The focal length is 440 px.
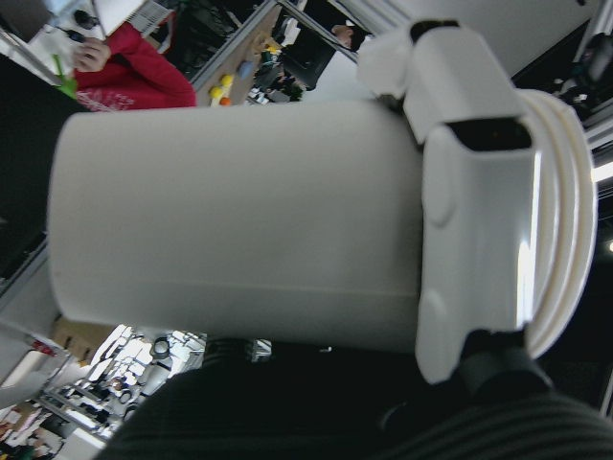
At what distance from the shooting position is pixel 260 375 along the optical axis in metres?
0.110

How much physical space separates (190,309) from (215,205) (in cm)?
3.0

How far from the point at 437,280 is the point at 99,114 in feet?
0.334

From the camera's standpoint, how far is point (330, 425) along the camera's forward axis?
0.092 metres

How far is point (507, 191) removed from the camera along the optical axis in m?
0.075

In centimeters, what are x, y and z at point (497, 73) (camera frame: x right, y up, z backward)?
(3.6, 3.0, -8.4)

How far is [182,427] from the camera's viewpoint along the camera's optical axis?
3.66 inches

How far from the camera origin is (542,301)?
103 mm

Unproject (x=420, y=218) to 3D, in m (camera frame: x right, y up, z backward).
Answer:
(0.025, 0.003, -0.099)

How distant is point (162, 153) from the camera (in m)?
0.108

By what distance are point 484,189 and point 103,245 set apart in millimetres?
87

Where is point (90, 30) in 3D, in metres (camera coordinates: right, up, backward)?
(-0.567, 0.530, -1.154)

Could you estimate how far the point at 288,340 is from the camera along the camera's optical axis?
0.119 meters

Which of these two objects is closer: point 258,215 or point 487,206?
point 487,206

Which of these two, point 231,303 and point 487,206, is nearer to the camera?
point 487,206

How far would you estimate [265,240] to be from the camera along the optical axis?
0.102 metres

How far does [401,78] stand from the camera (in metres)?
0.098

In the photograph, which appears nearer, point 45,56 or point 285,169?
point 285,169

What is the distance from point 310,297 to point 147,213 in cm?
4.3

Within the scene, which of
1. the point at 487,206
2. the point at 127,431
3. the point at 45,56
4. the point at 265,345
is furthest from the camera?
the point at 45,56

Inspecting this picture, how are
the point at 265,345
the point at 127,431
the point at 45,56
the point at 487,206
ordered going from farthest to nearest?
the point at 45,56
the point at 265,345
the point at 127,431
the point at 487,206

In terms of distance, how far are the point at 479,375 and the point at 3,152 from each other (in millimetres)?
753
